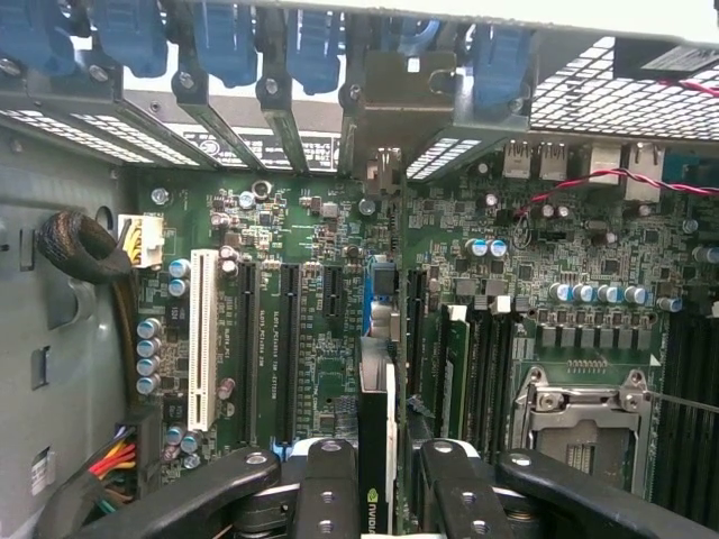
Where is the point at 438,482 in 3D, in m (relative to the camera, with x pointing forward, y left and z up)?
(0.087, -0.016, -0.041)

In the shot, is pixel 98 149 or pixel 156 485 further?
pixel 156 485

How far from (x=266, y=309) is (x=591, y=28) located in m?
0.179

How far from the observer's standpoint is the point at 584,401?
230 mm

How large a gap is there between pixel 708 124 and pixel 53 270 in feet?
0.824

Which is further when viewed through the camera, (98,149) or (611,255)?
(611,255)

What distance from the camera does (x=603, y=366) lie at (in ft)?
0.763

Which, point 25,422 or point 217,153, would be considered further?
point 217,153

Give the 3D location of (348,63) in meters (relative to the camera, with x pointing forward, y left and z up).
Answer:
(0.104, 0.002, 0.050)

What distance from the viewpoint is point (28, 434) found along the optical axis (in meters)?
0.153

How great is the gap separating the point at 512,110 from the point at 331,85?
0.046 metres

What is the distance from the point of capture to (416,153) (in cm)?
14.7

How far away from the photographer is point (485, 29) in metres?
0.097

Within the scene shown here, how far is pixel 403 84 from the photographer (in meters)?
0.106

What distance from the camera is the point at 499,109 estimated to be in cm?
11.1

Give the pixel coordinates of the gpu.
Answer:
[373,420]

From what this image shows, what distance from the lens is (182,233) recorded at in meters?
0.214
